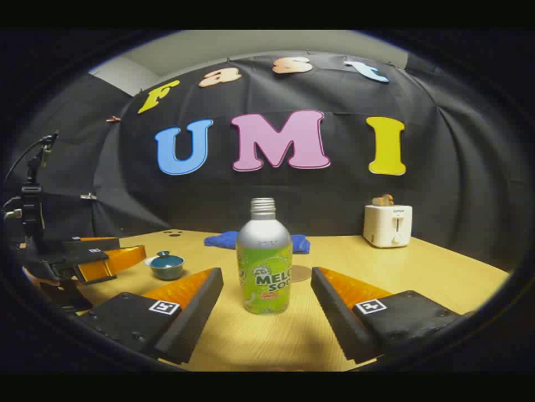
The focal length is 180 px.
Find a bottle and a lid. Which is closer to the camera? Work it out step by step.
Bottle: pixel (264, 243), depth ≈ 18.3 cm
Lid: pixel (165, 261), depth ≈ 30.4 cm
Comparison: 18.3 < 30.4
Closer: bottle
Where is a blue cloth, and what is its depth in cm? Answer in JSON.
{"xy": [224, 240], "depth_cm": 60.0}
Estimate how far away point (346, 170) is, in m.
0.614
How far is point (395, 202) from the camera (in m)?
0.585
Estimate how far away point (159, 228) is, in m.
0.842
